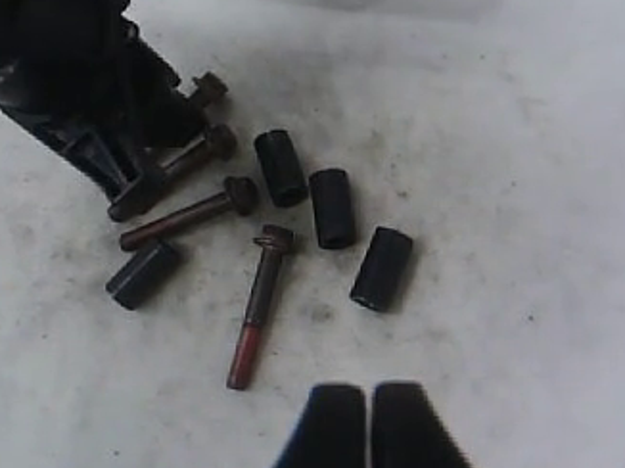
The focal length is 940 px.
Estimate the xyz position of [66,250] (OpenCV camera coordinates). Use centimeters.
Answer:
(-12.5, 0.8, 48.8)

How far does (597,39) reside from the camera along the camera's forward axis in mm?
414

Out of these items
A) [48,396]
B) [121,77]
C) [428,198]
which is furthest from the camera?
[48,396]

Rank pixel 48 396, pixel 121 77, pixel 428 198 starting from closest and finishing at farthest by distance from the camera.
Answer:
pixel 121 77 < pixel 428 198 < pixel 48 396

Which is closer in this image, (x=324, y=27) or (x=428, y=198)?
(x=428, y=198)

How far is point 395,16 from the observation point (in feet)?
1.509

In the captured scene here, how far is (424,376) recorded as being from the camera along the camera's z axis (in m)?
0.393

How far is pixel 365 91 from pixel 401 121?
1.06 inches

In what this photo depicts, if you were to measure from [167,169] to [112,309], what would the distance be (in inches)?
2.87

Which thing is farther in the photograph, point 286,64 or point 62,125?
point 286,64

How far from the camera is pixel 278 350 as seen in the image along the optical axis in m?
0.423

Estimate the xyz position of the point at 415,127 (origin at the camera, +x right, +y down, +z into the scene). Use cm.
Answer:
(4.8, -5.0, 43.5)

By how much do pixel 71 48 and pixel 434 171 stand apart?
16.4 cm

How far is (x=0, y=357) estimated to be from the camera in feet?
1.575

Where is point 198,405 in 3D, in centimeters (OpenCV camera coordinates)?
(-5.1, 7.7, 43.0)

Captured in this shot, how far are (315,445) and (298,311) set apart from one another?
328 millimetres

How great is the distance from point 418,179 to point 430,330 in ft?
0.233

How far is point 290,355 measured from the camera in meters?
0.420

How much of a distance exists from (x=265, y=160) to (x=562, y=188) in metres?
0.138

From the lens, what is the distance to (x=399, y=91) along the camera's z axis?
0.445m

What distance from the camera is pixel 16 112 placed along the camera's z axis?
38.0 cm

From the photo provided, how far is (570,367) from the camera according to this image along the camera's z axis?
0.371 meters
